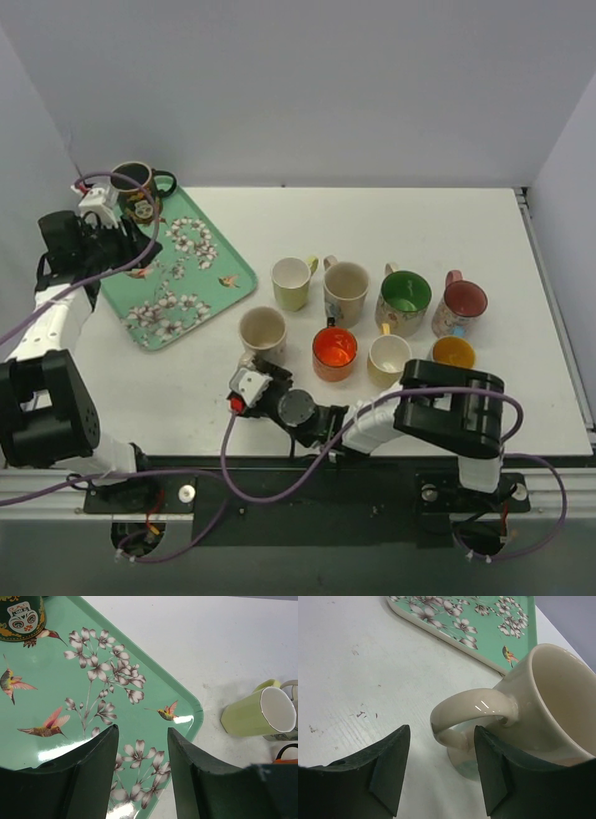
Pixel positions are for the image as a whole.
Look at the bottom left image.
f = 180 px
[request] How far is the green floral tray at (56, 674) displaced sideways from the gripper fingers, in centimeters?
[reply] 15.1 centimeters to the left to line up with the green floral tray at (56, 674).
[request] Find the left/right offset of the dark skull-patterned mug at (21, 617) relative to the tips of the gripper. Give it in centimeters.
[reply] Close to 17.7 centimeters to the left.
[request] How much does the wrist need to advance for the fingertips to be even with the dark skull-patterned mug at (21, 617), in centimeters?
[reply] Approximately 18.0 centimeters.
